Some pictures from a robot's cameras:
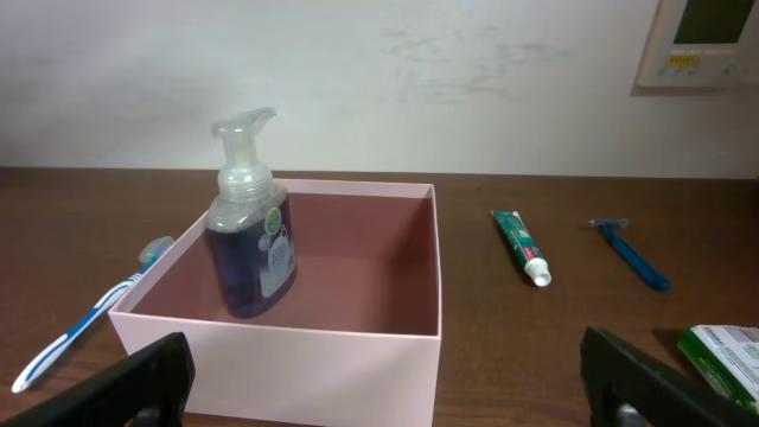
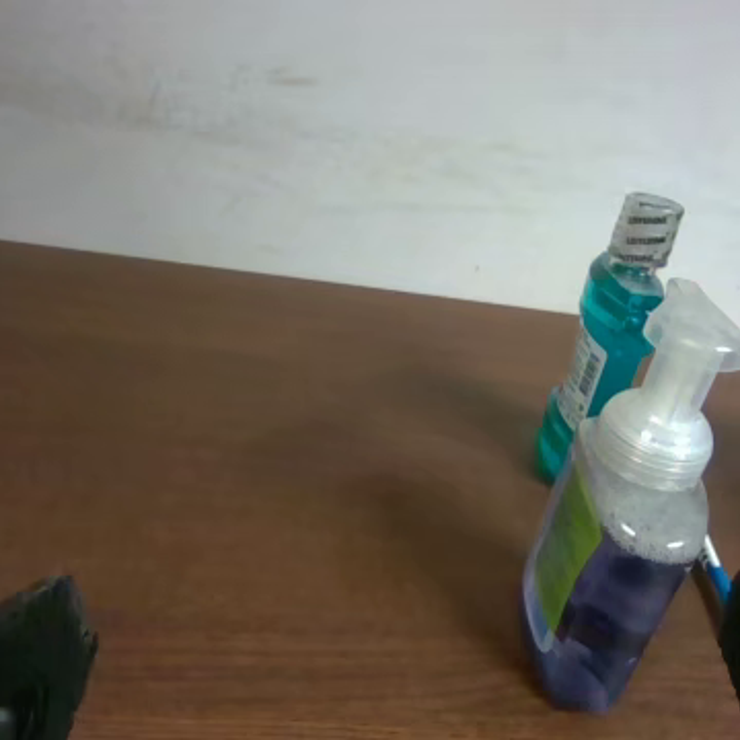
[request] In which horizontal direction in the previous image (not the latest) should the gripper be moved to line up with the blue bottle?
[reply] Left
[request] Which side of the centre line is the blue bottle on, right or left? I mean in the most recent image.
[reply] Right
